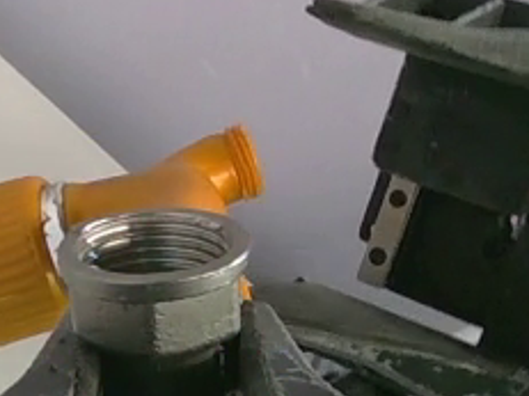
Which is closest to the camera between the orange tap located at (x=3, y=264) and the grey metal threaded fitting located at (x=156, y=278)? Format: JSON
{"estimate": "grey metal threaded fitting"}

